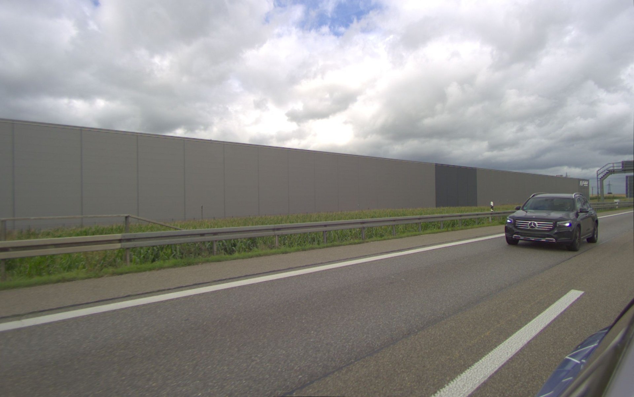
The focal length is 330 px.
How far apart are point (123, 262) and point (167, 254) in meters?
1.59

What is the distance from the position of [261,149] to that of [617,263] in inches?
2486

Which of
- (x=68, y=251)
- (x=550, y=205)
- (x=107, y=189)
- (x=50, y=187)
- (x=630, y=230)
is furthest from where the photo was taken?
(x=107, y=189)

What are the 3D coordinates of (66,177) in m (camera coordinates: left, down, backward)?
(35.39, -2.39, -47.13)

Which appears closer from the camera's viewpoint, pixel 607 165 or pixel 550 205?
pixel 550 205

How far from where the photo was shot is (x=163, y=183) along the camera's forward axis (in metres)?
55.3

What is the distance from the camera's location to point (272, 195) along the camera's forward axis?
68638 millimetres

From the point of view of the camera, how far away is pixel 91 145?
161 ft

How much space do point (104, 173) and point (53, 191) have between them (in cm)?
668

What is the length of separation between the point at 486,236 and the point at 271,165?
58.6 m

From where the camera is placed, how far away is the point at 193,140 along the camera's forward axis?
58.6 metres

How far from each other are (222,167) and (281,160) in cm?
1341

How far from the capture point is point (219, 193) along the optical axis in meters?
61.4

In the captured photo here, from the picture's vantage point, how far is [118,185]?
51138 millimetres

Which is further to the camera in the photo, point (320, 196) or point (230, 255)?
point (320, 196)

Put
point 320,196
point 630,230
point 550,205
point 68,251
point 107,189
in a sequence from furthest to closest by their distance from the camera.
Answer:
1. point 320,196
2. point 107,189
3. point 630,230
4. point 550,205
5. point 68,251

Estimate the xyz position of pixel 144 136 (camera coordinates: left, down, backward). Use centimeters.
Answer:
(2745, -910, -5353)

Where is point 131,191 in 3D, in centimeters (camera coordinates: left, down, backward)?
(2886, -51, -5228)

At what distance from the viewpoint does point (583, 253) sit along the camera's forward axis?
8790 millimetres

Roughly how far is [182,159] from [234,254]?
46.5m

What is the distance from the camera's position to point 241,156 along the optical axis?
64282 millimetres

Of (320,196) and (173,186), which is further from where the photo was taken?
(320,196)

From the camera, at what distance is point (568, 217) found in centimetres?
935
